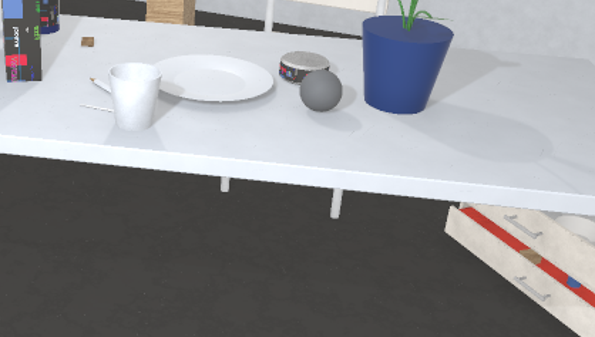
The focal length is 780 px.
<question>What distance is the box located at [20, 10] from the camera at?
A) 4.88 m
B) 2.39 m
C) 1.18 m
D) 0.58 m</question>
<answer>C</answer>
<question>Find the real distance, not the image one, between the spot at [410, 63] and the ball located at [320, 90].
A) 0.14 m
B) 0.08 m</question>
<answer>A</answer>
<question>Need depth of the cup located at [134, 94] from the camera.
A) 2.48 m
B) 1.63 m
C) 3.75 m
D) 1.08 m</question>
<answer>D</answer>
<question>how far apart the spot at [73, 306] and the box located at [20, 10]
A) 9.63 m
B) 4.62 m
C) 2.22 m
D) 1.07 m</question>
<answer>D</answer>
